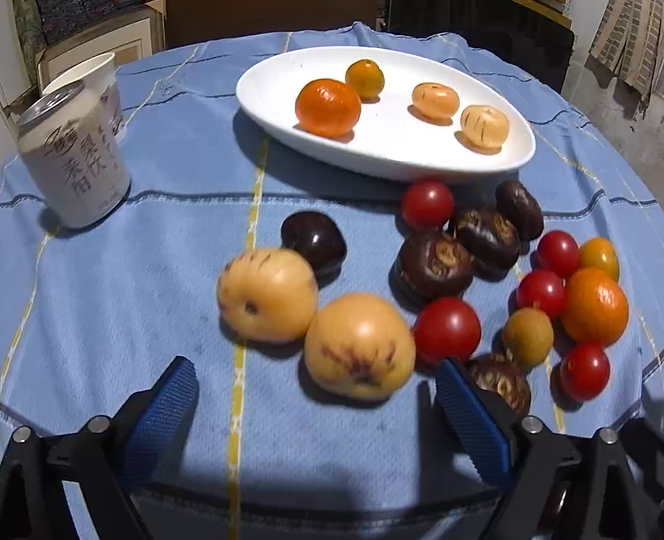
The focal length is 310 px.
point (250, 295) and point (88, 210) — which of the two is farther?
point (88, 210)

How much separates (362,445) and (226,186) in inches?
6.55

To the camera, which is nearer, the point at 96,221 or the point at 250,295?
the point at 250,295

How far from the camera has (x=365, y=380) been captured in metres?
0.10

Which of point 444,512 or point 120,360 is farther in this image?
point 120,360

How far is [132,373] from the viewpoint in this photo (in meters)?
0.12

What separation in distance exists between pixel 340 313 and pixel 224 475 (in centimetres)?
8.0

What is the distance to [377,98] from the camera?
264mm

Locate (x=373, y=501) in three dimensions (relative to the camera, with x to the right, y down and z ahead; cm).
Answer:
(1.8, 9.0, 9.6)

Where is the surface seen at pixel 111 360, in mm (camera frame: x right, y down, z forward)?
(-105, 43, 116)

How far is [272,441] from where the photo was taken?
108mm

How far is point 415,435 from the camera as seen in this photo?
113 millimetres

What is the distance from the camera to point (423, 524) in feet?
0.29

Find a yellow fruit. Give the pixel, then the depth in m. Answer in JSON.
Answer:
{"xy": [359, 346], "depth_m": 0.096}

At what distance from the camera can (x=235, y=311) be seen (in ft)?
0.37

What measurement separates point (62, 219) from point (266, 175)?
0.482 feet

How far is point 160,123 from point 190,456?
27.6 cm

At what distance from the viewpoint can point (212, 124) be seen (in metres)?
0.23
